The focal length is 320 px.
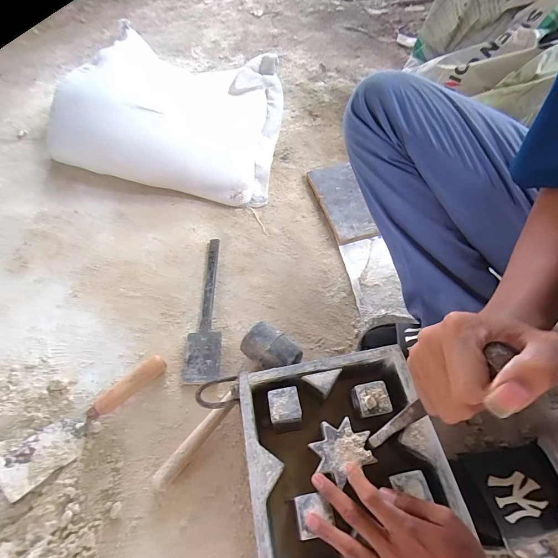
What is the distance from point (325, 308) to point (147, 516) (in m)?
0.440

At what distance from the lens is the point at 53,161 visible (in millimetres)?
921

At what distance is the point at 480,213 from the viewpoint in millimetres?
446

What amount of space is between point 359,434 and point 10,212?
3.187ft

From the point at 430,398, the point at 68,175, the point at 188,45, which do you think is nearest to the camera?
the point at 430,398

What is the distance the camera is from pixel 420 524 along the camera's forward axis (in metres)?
0.313

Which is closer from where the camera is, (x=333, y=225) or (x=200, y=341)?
(x=200, y=341)

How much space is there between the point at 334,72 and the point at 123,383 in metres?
1.285

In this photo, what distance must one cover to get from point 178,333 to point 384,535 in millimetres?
449

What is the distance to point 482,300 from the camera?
0.478 m

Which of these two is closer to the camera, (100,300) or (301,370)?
(301,370)

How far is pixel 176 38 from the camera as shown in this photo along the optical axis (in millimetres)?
1262

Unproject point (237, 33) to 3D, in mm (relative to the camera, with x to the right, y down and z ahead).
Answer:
(-184, -1080, 1394)

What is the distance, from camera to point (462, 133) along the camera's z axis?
430 millimetres

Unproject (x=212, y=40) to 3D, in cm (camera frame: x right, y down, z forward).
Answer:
(-27.6, -99.7, 132.2)

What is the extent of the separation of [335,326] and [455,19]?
2.986 ft

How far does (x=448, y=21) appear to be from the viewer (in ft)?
2.853

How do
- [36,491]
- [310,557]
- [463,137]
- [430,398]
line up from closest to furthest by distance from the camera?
1. [430,398]
2. [310,557]
3. [463,137]
4. [36,491]

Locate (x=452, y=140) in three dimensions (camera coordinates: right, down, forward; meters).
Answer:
(0.235, -0.187, 0.428)

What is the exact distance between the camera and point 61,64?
3.943ft

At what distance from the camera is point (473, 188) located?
0.432m

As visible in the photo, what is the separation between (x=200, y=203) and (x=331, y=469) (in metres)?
0.658

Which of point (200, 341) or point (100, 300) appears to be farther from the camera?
point (100, 300)
